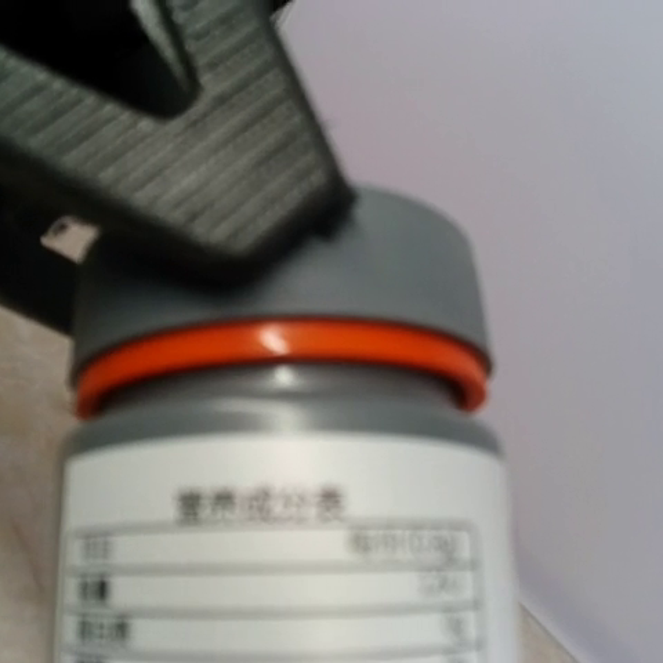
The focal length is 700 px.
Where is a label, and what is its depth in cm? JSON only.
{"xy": [293, 546], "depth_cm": 5.4}
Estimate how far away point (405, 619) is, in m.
0.054
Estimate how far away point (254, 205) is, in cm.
6.0
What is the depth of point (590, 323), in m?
0.619
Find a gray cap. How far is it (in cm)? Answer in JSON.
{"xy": [394, 265], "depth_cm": 6.6}
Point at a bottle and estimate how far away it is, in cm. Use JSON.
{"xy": [283, 477], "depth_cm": 5.6}
